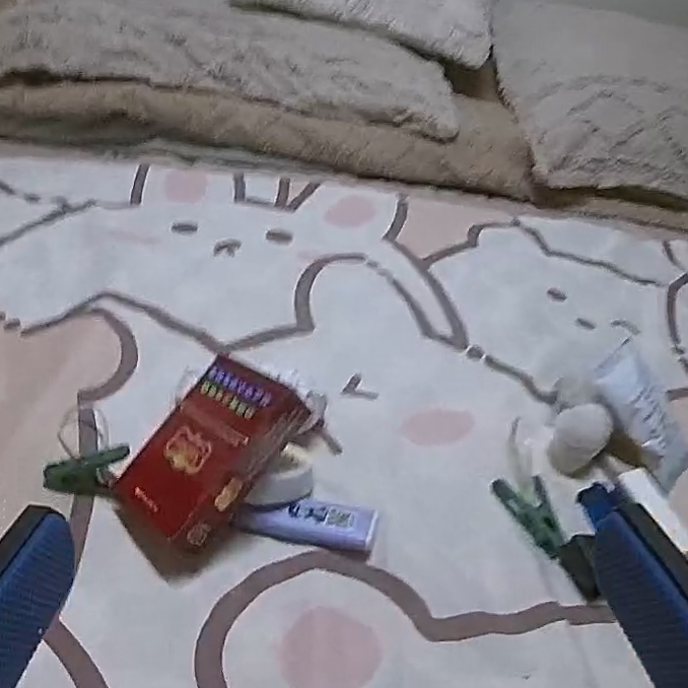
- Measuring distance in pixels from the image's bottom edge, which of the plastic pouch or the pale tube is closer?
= the pale tube
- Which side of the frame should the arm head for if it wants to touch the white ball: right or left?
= right
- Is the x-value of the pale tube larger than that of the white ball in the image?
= no
